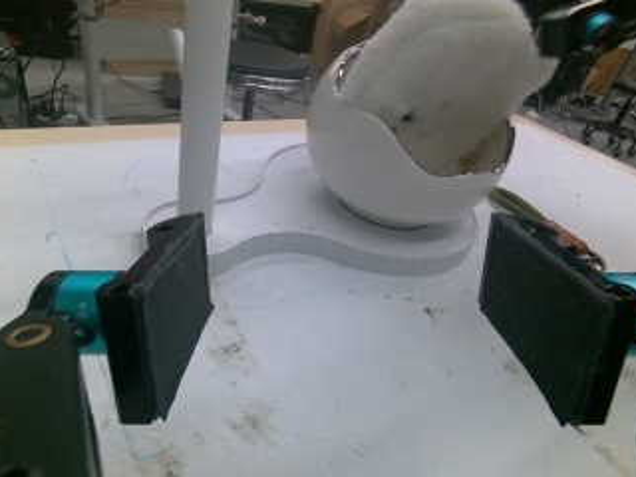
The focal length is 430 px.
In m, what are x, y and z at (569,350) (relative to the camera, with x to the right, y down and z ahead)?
(0.046, 0.020, 0.079)

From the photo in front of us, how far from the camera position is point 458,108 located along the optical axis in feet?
0.899

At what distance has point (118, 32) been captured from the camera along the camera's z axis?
186.7cm

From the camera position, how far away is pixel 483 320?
261mm

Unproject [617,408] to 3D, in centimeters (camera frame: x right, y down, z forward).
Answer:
(15.5, 8.8, 22.6)

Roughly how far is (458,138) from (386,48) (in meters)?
0.098

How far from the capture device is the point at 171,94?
2.154 meters

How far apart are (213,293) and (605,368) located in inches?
7.44

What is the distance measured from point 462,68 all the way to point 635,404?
20.4 centimetres

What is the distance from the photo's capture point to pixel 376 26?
2.628 meters

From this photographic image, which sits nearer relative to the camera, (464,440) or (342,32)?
(464,440)

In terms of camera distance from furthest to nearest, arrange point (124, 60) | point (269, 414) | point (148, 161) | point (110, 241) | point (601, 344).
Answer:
1. point (124, 60)
2. point (148, 161)
3. point (110, 241)
4. point (269, 414)
5. point (601, 344)

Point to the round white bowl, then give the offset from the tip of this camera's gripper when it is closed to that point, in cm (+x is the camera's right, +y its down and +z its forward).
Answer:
[384, 169], offset (3.1, -4.7, 13.8)

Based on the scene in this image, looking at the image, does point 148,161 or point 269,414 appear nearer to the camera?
point 269,414

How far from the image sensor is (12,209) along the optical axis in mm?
250

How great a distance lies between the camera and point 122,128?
357 mm

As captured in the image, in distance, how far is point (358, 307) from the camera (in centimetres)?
24.6

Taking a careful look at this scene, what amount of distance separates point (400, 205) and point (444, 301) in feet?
0.212
